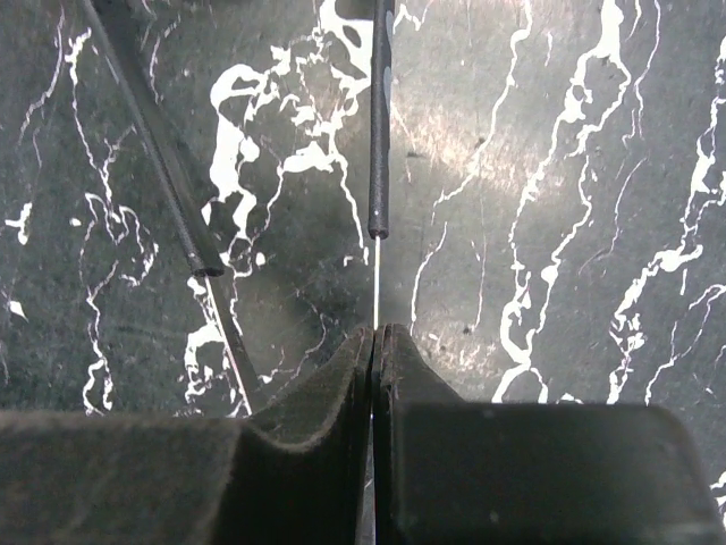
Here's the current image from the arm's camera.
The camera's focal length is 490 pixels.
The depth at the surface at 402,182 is 20 centimeters.
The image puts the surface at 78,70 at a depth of 19 centimeters.
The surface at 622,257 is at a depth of 21 centimeters.
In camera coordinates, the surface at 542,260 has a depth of 21 centimeters.
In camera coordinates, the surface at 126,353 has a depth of 21 centimeters.
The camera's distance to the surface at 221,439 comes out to 4 centimeters.
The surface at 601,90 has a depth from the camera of 20 centimeters.
